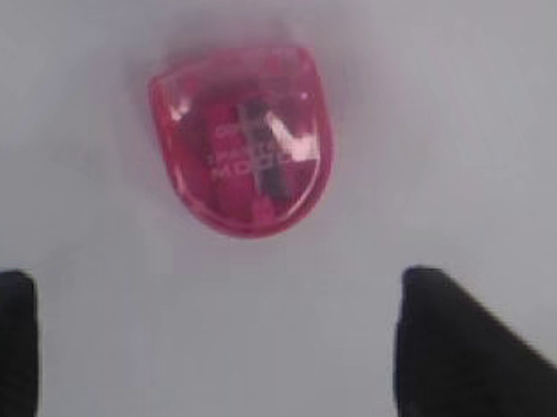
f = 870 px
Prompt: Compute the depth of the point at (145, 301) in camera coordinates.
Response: 21.1 cm

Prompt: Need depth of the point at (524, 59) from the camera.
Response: 20.4 cm

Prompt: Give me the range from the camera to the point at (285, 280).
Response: 21.5 cm

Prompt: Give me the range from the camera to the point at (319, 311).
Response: 22.0 cm

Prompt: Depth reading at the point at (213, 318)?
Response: 21.6 cm

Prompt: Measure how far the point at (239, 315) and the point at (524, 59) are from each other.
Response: 9.0 cm

